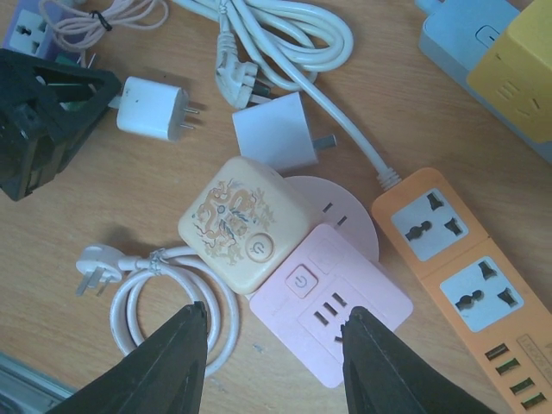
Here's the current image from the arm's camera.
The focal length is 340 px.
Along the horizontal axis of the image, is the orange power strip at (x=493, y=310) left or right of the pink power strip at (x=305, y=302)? right
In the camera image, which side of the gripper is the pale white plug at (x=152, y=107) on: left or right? left
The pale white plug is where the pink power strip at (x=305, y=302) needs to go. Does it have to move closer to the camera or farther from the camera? farther
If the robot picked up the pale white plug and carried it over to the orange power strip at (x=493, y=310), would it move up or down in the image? down
